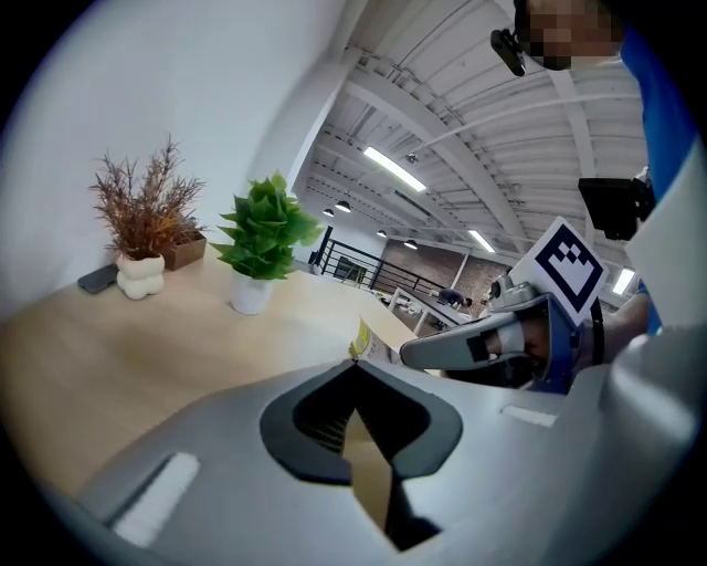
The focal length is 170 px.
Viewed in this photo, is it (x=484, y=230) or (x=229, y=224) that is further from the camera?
(x=484, y=230)

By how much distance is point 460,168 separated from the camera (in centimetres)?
182.8

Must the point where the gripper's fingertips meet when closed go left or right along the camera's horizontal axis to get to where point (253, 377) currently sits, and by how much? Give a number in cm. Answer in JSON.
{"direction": "left", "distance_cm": 15.3}

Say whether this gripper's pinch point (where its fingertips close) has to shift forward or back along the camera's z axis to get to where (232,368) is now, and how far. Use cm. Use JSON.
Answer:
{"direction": "forward", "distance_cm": 8.9}

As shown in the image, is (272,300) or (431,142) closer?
(272,300)

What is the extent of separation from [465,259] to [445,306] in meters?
3.75

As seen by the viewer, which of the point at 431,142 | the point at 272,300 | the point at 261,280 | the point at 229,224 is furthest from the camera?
the point at 431,142

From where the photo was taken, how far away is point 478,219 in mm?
3450

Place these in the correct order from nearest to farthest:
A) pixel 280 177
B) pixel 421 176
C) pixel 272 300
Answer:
pixel 280 177 < pixel 272 300 < pixel 421 176

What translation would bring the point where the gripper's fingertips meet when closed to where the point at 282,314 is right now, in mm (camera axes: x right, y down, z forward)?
(-187, 37, 295)

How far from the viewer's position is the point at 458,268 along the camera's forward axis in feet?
15.46

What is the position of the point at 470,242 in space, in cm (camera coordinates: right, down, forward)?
(376.1, -116.7, 459.5)

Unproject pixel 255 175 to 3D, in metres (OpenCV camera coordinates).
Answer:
(-0.711, -0.772, 1.017)

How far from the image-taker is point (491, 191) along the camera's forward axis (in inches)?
79.82

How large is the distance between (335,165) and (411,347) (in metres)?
5.21

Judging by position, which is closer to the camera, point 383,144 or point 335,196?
point 383,144

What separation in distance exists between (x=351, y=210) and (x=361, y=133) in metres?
2.72

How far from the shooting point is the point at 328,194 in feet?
16.60

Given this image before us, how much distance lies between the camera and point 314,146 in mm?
2948

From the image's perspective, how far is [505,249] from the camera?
144.21 inches

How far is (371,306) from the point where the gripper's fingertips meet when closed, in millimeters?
677

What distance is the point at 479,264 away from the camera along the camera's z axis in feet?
14.48

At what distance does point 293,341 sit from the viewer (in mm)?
326

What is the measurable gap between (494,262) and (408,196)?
3282 millimetres

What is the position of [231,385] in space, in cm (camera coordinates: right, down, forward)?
(-16.3, 14.4, 17.4)

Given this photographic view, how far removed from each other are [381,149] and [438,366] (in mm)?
3710

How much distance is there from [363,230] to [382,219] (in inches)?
27.83
